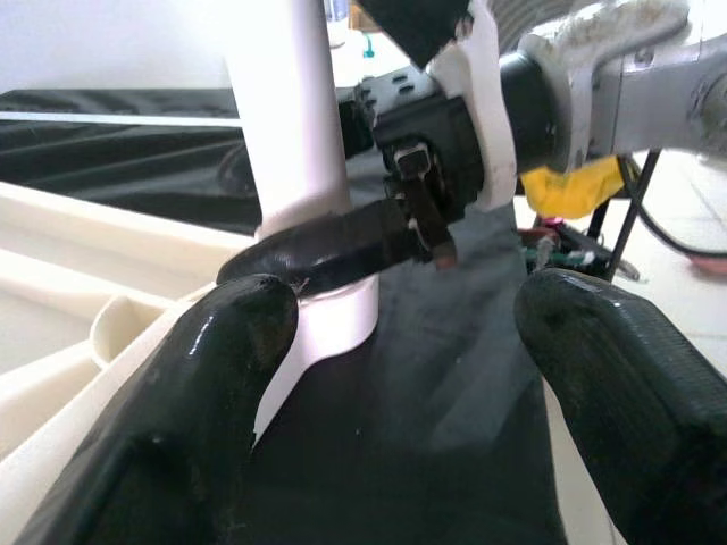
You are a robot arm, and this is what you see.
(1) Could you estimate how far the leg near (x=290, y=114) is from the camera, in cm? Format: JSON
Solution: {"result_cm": 16.8}
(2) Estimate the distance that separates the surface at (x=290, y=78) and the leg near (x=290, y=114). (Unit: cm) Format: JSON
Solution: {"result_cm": 1.2}
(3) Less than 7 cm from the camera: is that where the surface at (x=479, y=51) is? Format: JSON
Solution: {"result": false}
